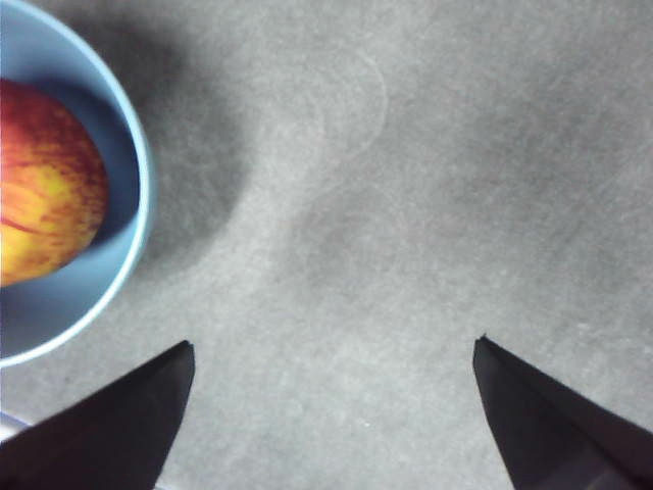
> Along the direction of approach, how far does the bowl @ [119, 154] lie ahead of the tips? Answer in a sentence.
Measured along the approach axis, the fingertips are short of the bowl @ [119, 154] by 9.0 cm.
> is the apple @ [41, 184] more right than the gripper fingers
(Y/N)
N
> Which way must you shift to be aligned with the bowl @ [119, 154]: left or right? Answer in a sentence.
To reach the bowl @ [119, 154], the hand has to go left.
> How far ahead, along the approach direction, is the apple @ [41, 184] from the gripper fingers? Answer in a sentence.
The forward distance from the fingertips along the gripper's axis to the apple @ [41, 184] is 3.4 cm.
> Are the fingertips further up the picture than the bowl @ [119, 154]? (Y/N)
N.
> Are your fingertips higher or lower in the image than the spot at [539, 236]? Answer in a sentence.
In the image, the fingertips appear lower than the spot at [539, 236].
